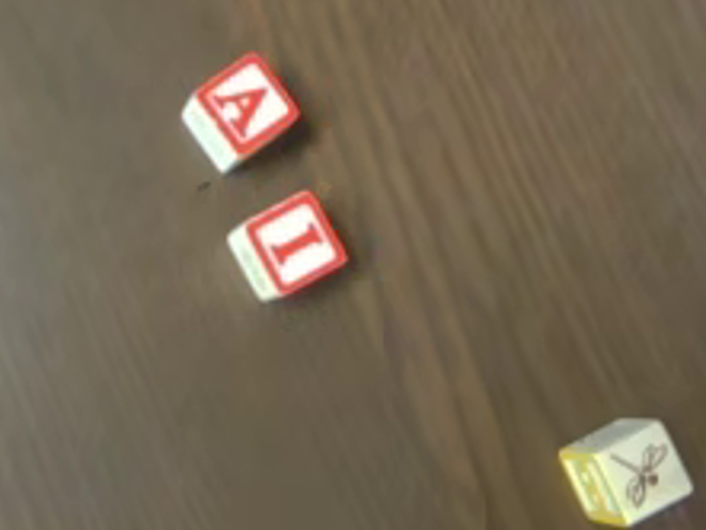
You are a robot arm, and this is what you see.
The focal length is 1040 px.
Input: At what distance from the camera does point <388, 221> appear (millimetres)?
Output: 425 millimetres
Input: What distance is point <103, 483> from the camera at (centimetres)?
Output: 37.7 centimetres
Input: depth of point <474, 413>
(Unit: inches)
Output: 16.8 inches
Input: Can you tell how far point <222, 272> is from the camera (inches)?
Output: 15.8 inches
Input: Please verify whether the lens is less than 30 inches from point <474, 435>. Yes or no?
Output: yes
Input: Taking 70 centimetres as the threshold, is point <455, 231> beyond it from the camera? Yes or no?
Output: no
